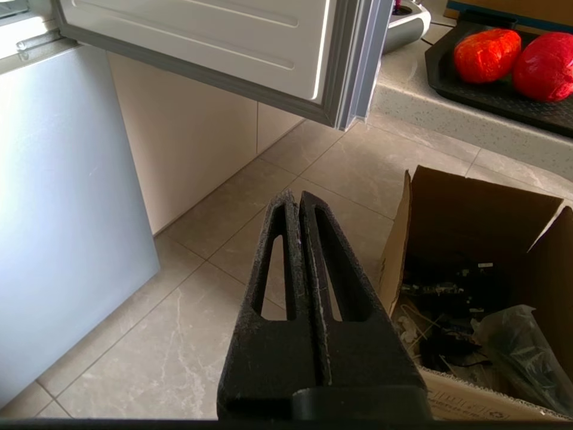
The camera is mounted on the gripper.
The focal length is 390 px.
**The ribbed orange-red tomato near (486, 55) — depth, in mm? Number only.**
522

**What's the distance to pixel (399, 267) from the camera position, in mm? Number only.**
928

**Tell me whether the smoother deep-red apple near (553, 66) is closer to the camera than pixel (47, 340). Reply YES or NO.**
YES

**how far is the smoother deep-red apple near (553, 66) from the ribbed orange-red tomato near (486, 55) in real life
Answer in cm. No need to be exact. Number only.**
8

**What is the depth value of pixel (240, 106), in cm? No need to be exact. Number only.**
142

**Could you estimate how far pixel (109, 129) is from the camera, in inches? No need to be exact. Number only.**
35

